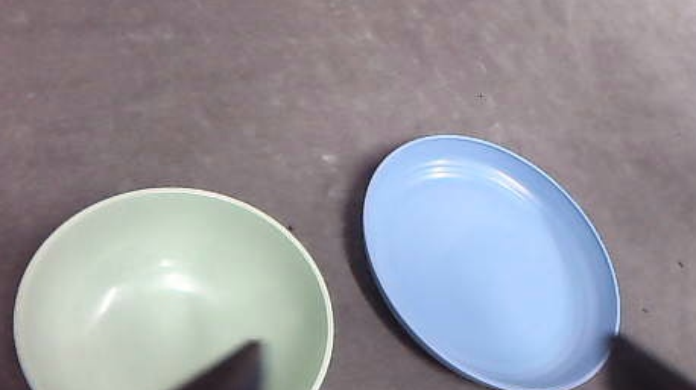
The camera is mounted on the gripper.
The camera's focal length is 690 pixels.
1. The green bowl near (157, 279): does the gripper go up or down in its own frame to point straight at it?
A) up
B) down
B) down
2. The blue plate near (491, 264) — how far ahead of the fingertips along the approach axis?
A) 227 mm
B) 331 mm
B) 331 mm
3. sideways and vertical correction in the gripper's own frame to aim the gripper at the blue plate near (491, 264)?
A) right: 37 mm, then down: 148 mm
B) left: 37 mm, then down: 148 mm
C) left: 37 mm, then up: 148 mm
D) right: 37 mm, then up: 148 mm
A) right: 37 mm, then down: 148 mm
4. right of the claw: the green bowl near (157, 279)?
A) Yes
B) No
B) No
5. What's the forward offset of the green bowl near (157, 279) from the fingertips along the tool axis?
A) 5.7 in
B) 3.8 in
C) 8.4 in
C) 8.4 in
